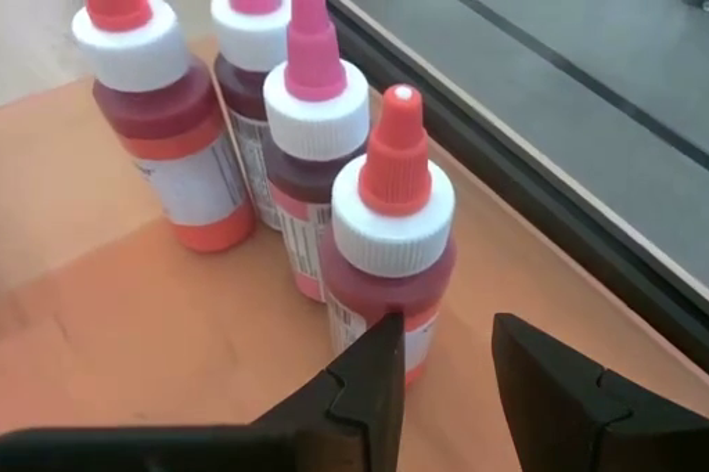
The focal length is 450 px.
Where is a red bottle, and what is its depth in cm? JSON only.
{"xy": [154, 89], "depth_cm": 13.3}
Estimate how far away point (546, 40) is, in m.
1.826
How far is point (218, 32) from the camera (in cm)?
13.6
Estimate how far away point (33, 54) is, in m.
0.259
